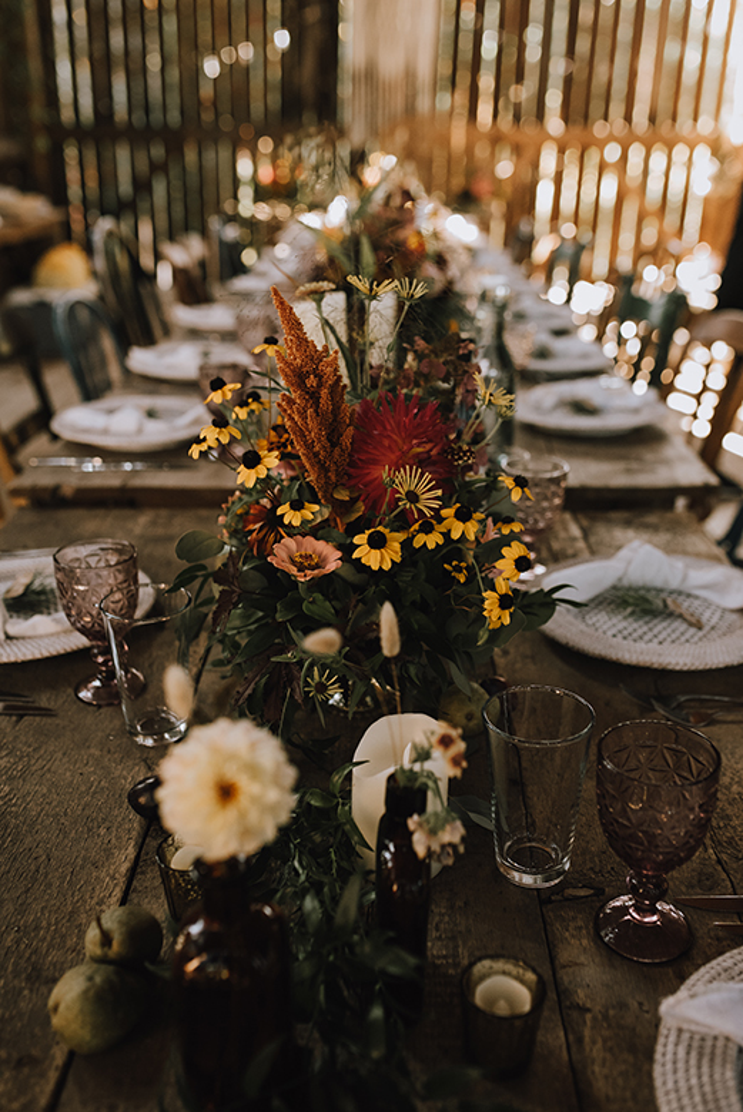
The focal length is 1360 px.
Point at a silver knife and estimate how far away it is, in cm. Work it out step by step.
Position in the image: (101, 464)
Opposite edges: (27, 461), (190, 465)
Span in the image = √((190 − 27)² + (465 − 461)²) = 163 px
Real span ≈ 23.0 cm
Depth = focal length × real span / span in the image = 1360 × 23.0 / 163 = 191.9 cm
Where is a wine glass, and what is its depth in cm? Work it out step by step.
Position in the image: (653, 829)
Opposite edges: (642, 960), (662, 723)
Span in the image = √((662 − 642)² + (960 − 723)²) = 238 px
Real span ≈ 17.8 cm
Depth = focal length × real span / span in the image = 1360 × 17.8 / 238 = 101.7 cm
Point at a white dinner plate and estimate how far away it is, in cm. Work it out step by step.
Position in the image: (131, 422)
Opposite edges: (50, 425), (210, 419)
Span in the image = √((210 − 50)² + (425 − 419)²) = 160 px
Real span ≈ 23.8 cm
Depth = focal length × real span / span in the image = 1360 × 23.8 / 160 = 202.3 cm
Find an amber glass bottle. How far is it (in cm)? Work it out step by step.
Position in the image: (231, 990)
Opposite edges: (231, 858), (231, 1109)
Span in the image = 1109 − 858 = 251 px
Real span ≈ 15.8 cm
Depth = focal length × real span / span in the image = 1360 × 15.8 / 251 = 85.6 cm
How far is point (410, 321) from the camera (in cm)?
137.1
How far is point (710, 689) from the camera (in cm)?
134.9
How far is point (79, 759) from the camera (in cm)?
121.8
